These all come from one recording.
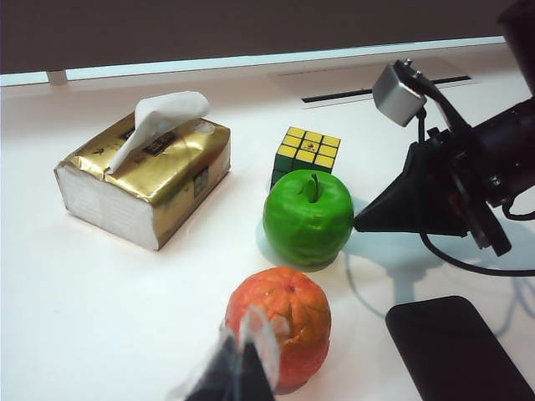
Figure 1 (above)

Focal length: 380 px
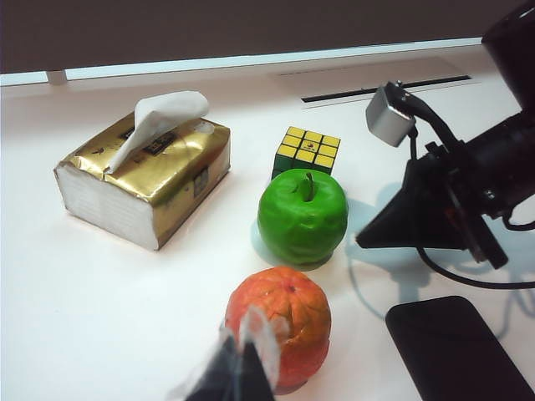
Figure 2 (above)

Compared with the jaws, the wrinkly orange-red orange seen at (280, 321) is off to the right.
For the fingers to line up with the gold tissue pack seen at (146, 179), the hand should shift 98 mm left.
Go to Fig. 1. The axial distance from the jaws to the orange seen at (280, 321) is 97 mm.
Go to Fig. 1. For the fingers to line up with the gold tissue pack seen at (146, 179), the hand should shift 98 mm left.
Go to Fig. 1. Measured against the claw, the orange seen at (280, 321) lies right.
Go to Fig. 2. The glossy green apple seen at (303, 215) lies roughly 205 mm from the fingertips.
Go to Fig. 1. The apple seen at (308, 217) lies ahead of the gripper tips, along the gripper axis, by 189 mm.
